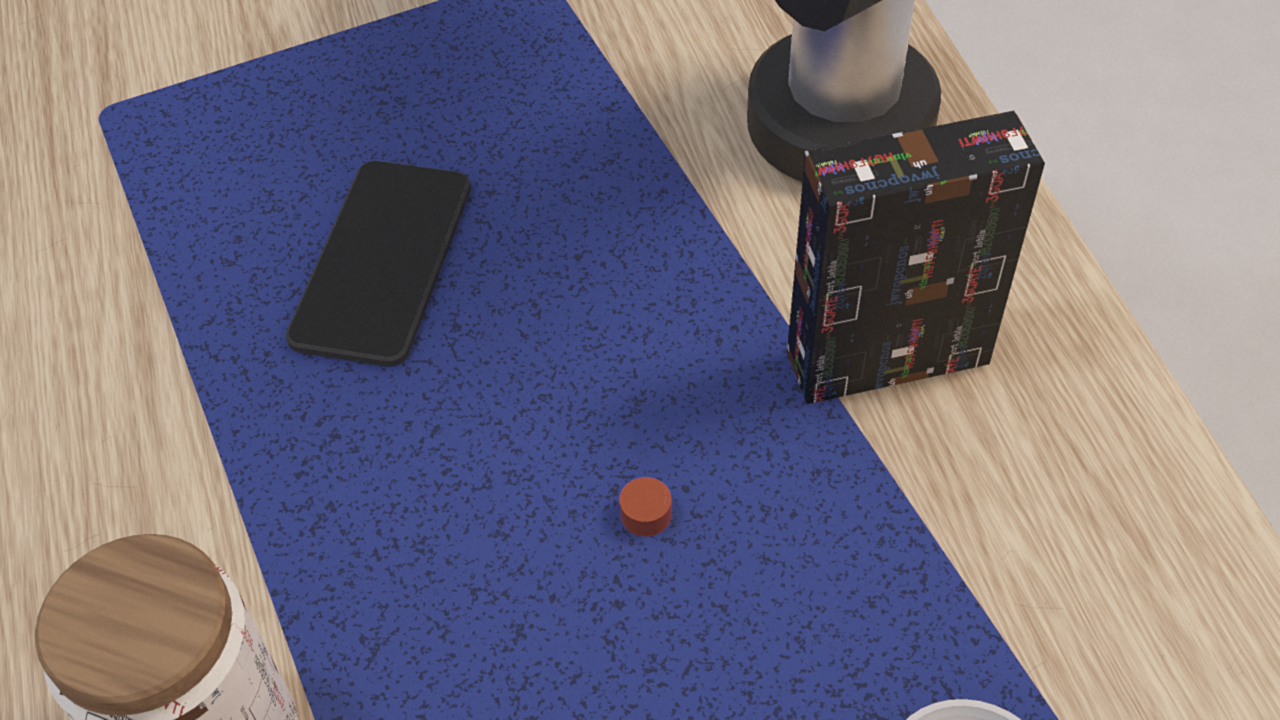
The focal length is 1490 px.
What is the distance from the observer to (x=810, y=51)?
83.4 cm

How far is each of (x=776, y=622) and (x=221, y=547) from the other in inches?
10.93

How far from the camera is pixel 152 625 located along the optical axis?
571mm

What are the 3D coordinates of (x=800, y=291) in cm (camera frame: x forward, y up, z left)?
(74.6, 3.4, -8.1)

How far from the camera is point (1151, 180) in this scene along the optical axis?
1.739 meters

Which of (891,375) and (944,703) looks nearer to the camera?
(944,703)

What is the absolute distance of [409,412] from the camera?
0.787m

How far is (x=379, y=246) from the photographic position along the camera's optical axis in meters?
0.847

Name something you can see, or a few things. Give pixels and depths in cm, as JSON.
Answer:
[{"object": "cap", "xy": [645, 506], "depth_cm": 73.2}, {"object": "jar", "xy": [155, 638], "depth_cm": 56.8}]

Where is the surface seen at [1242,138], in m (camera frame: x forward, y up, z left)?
(1.777, 0.265, -0.720)

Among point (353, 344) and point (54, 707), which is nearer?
point (54, 707)

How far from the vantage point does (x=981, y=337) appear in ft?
2.538

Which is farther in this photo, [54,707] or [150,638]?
[54,707]

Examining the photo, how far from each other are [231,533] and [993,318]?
40.2cm

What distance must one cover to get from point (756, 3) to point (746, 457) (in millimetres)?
357

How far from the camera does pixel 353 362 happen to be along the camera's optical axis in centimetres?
80.8

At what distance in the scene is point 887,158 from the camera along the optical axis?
26.64 inches

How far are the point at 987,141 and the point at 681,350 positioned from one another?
0.685ft
